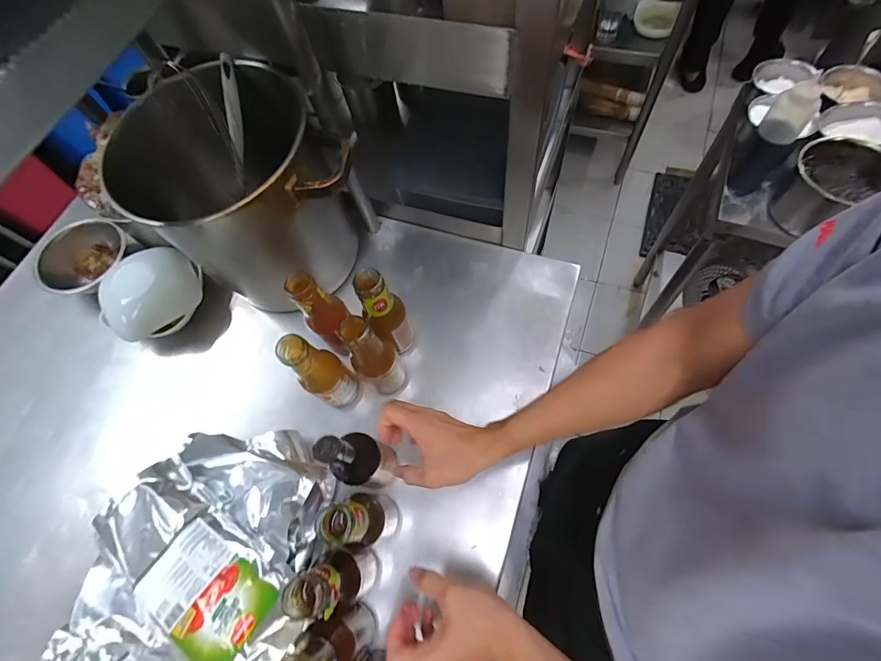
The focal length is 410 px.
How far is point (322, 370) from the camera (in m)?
0.530
